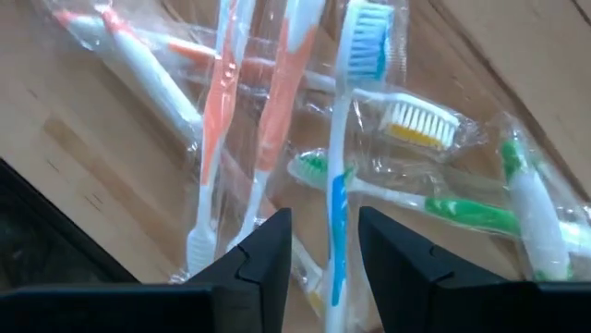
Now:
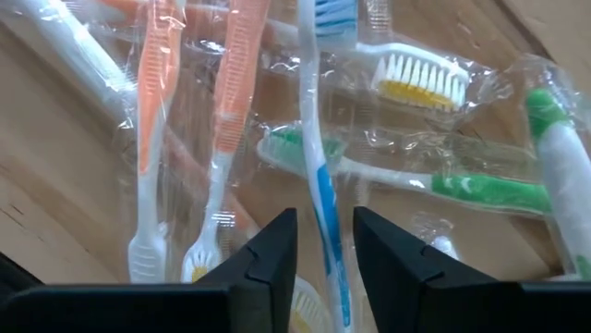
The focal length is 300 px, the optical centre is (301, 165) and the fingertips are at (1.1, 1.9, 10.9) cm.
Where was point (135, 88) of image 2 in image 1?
[202, 118]
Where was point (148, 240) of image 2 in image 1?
[203, 232]
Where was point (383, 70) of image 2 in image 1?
[389, 115]
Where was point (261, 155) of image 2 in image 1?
[291, 174]
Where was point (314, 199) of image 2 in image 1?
[327, 205]
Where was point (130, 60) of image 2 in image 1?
[198, 97]
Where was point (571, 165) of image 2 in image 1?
[534, 199]
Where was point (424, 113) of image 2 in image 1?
[420, 149]
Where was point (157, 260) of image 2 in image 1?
[209, 247]
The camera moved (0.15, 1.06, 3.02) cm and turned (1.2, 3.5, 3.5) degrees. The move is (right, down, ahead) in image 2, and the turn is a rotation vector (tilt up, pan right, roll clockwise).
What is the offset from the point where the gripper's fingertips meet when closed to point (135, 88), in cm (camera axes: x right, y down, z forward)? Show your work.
Same point in image 1: (202, 118)
Lens distortion: small
Without the rotation = (202, 118) rotated by (-1.2, -3.5, -3.5) degrees = (179, 130)
Disparity in x = 179 - 135 = 44 px
Pixels from centre = 179 - 301 = -122 px
Depth = (focal length × move right - pixels from centre × move ahead) / disparity = (300 × 0.15 - (-122) × 3.02) / 44 = (45 - (-368.44)) / 44 = 413.44 / 44 = 9.4 cm
Right of the camera = (x - centre x) × depth / focal length = (135 - 301) × 9.4 / 300 = -5.2 cm
Down from the camera = (y - centre y) × depth / focal length = (88 - 165) × 9.4 / 300 = -2.4 cm
From the fingertips = (right, down, depth) - fingertips = (-5.2, -2.4, 9.4) - (1.1, 1.9, 10.9) = (-6.3, -4.3, -1.5) cm
Would closing now pinch that exact spot? no
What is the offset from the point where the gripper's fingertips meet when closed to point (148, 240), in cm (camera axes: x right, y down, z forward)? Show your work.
Same point in image 1: (203, 232)
Lens distortion: small
Without the rotation = (203, 232) rotated by (-1.2, -3.5, -3.5) degrees = (186, 247)
Disparity in x = 186 - 148 = 38 px
Pixels from centre = 186 - 301 = -115 px
Depth = (focal length × move right - pixels from centre × move ahead) / disparity = (300 × 0.15 - (-115) × 3.02) / 38 = (45 - (-347.3)) / 38 = 392.3 / 38 = 10.3 cm
Right of the camera = (x - centre x) × depth / focal length = (148 - 301) × 10.3 / 300 = -5.3 cm
Down from the camera = (y - centre y) × depth / focal length = (240 - 165) × 10.3 / 300 = 2.6 cm
From the fingertips = (right, down, depth) - fingertips = (-5.3, 2.6, 10.3) - (1.1, 1.9, 10.9) = (-6.4, 0.7, -0.6) cm
Would closing now pinch that exact spot? no
